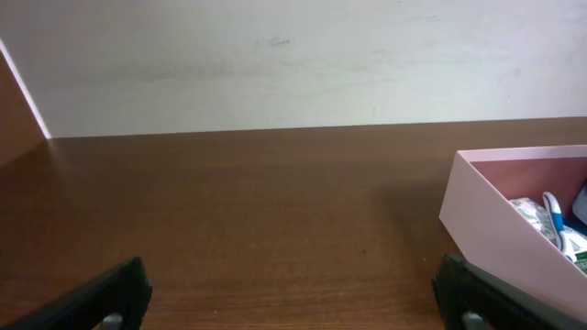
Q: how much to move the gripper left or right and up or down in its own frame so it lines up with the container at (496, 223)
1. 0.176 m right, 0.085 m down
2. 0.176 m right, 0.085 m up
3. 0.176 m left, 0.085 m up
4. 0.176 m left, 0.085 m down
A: 1
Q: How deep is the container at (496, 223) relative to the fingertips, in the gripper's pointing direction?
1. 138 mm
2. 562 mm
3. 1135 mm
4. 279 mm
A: 1
